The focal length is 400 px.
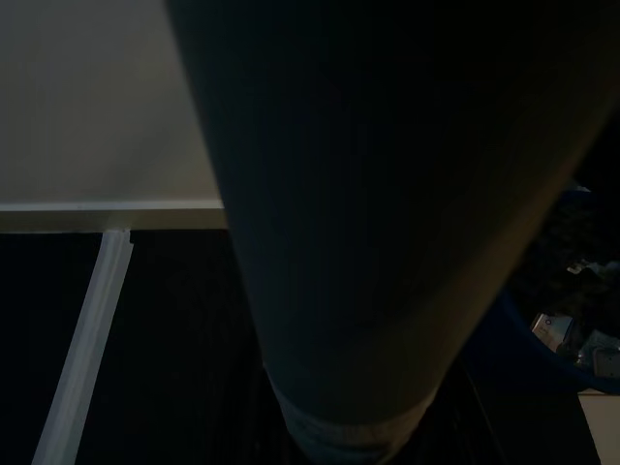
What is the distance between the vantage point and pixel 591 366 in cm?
52.9

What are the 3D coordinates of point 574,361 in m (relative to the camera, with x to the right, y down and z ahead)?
(0.359, 0.178, 0.538)

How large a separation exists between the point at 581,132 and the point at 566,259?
0.631 metres

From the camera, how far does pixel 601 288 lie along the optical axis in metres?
0.549

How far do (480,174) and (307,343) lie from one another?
0.113ft

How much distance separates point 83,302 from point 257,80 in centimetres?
83.0

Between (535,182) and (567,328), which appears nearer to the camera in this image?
(535,182)

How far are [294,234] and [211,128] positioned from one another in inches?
0.64

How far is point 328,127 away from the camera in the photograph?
0.041 meters

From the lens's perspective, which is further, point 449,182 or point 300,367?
point 300,367

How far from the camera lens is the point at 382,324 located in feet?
0.179

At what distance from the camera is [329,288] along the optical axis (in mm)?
52

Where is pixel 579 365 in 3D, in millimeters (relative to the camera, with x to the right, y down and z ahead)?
(364, 182, 536)

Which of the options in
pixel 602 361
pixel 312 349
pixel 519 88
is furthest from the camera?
pixel 602 361

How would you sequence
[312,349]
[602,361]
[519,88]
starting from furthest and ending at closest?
[602,361]
[312,349]
[519,88]

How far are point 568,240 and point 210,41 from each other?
66.9 cm

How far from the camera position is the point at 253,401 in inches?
2.61

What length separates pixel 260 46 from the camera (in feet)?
0.129

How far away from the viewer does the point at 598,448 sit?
25.13 inches

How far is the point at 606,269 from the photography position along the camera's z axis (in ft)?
1.839

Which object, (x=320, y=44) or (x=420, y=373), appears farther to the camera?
(x=420, y=373)

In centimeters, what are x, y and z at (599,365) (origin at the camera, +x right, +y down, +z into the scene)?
(38.1, 17.8, 52.3)

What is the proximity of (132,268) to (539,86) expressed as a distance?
82.5 cm
